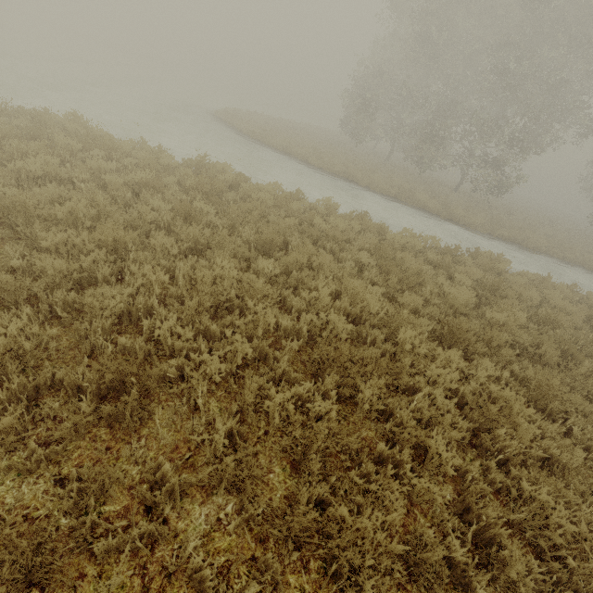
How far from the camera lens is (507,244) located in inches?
648

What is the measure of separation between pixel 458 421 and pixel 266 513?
8.57 ft

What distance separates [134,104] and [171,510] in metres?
23.1

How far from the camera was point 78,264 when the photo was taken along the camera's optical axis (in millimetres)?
4113

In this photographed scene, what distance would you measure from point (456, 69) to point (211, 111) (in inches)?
751

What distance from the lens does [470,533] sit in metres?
2.83

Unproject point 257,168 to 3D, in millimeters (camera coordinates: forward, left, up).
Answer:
(14445, 1919, 6252)

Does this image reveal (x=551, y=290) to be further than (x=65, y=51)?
No

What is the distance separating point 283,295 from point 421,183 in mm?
20858

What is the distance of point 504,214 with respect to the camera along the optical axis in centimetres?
2194

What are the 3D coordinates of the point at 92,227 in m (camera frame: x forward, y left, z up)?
(5.32, 3.67, 1.24)

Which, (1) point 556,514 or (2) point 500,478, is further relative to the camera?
(2) point 500,478

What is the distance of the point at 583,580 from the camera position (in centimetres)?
287

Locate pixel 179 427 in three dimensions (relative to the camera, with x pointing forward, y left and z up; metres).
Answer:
(3.11, 1.23, -1.37)

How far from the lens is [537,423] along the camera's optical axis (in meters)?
4.43

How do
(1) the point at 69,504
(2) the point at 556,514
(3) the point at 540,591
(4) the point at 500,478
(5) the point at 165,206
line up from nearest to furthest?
(1) the point at 69,504, (3) the point at 540,591, (2) the point at 556,514, (4) the point at 500,478, (5) the point at 165,206

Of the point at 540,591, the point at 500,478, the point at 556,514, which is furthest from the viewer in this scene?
the point at 500,478

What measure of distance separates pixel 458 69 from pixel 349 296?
24.8 m

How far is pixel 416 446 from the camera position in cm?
363

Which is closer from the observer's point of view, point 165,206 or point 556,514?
point 556,514

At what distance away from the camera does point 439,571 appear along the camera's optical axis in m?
2.58

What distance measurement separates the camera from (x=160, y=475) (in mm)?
2605

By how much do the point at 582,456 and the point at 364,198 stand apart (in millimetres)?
13613
